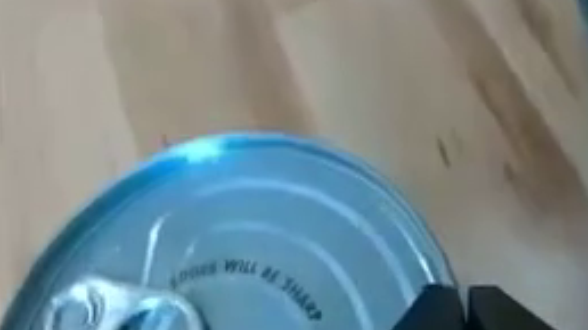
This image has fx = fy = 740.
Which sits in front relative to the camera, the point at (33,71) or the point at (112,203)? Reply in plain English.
Looks like the point at (112,203).
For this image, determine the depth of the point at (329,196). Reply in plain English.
4.9 inches, roughly.
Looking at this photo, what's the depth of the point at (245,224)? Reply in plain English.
Close to 5.0 inches.
